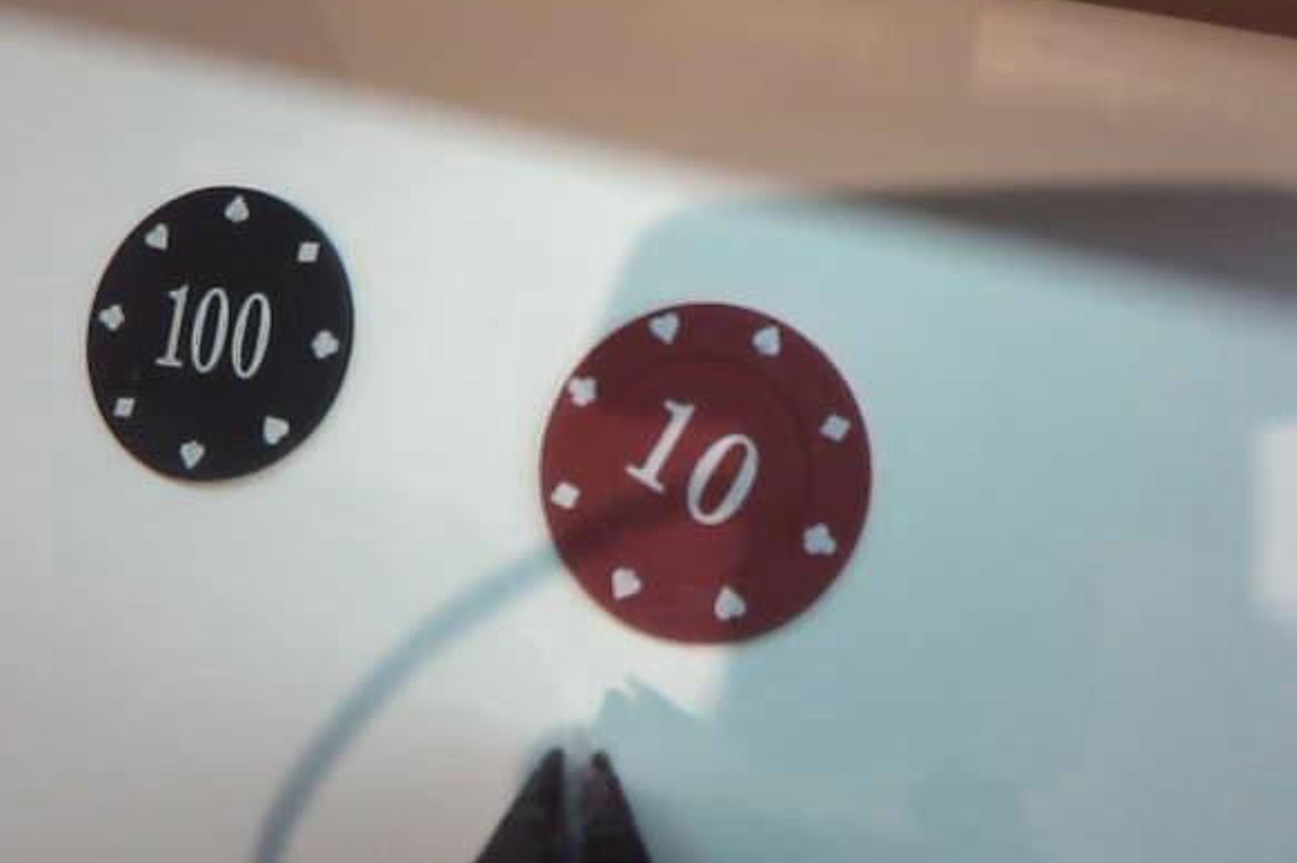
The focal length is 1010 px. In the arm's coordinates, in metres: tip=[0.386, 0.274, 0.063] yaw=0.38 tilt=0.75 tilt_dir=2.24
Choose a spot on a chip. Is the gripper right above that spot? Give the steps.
Chip: pixel (706, 470)
Where the gripper would land: (638, 715)
Gap right in the image ≈ 0.008 m
Gap up in the image ≈ 0.027 m
Image right, in the arm's axes = (cos(yaw), sin(yaw)) = (cos(0.38), sin(0.38)) = (0.929, 0.371)
Image up, in the arm's axes = (-sin(yaw), cos(yaw)) = (-0.371, 0.929)
Move = gap right · image right + gap up · image up = 0.008 · (0.929, 0.371) + 0.027 · (-0.371, 0.929) = (-0.003, 0.028) m
New position = tip + move = (0.386, 0.274) + (-0.003, 0.028) = (0.383, 0.302) m
Length of the move = √((-0.003)² + 0.028²) = 0.028 m
Lined up (within 0.02 m)? 0.028 ≥ 0.02, so no
